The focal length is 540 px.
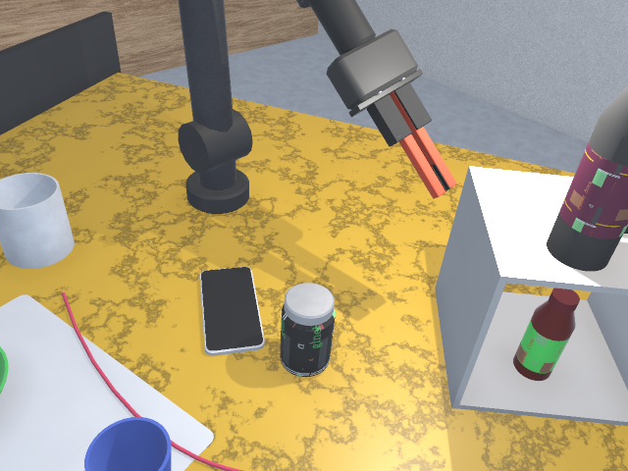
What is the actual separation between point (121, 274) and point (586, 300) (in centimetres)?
67.2

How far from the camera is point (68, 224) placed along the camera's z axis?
2.582 ft

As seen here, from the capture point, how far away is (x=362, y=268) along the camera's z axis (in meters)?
0.81

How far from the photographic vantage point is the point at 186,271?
2.568 ft

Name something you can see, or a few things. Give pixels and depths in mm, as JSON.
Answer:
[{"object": "phone", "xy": [230, 311], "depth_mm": 714}, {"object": "bottle", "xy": [547, 335], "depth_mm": 609}, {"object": "mug", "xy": [30, 226], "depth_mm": 727}]

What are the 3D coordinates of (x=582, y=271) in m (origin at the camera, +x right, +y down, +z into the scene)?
(0.259, 0.035, 0.511)

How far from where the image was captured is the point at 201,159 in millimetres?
837

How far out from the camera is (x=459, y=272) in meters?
0.65

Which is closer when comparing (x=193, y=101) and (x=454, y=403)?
(x=454, y=403)

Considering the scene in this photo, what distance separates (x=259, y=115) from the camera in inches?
47.27

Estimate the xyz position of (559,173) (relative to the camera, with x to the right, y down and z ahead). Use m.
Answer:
(0.502, -0.127, 1.085)

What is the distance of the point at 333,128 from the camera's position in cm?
117.6

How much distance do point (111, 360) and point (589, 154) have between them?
56.3 centimetres

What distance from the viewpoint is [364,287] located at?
77.8 cm

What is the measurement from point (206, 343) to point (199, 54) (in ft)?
1.31

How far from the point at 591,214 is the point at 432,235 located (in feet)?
1.36

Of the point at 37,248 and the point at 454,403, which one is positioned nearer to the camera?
the point at 454,403
